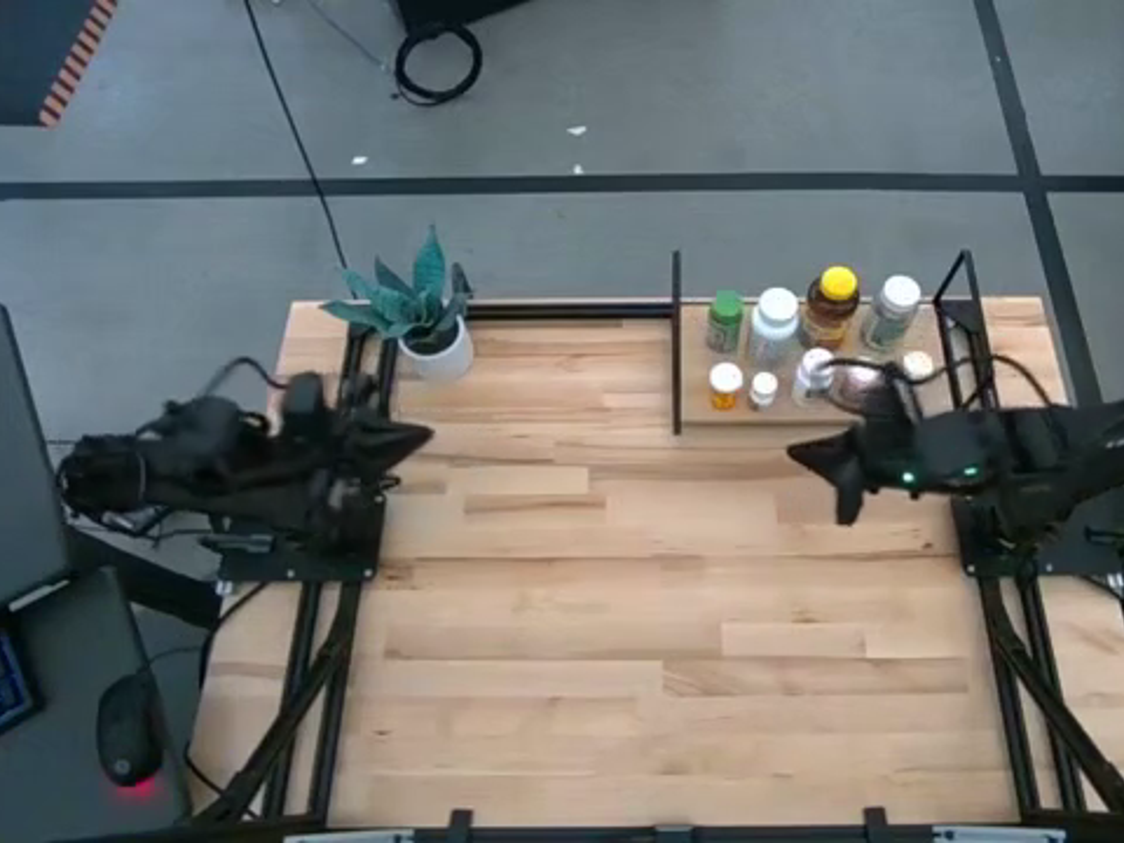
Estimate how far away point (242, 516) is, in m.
0.903
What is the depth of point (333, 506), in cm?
67.8
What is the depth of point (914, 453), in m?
0.744
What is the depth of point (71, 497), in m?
0.855
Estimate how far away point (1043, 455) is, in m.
0.702
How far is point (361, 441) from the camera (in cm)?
72.5
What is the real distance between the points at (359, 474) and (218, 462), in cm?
12.2
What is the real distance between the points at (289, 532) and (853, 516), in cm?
65.3
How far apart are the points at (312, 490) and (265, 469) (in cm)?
10.2
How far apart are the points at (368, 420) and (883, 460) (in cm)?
52.3
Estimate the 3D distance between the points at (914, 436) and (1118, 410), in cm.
18.7
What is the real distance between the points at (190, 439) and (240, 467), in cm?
5.5
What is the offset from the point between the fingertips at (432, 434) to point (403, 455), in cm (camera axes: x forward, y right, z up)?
-0.2, -2.8, -2.1
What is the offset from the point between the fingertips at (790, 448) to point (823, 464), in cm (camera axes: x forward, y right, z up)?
-2.9, 3.1, -1.7
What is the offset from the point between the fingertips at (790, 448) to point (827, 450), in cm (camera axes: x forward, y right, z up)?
-4.2, 3.3, -0.1
